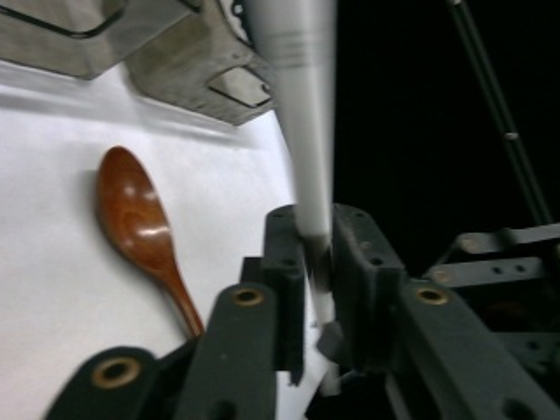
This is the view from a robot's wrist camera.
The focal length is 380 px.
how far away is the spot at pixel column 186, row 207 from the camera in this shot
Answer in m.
0.253 metres.

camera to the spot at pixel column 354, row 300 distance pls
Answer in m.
0.079 metres.

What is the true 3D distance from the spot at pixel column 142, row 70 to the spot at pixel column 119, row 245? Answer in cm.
11.9 centimetres.

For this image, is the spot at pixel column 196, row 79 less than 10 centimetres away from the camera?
No.

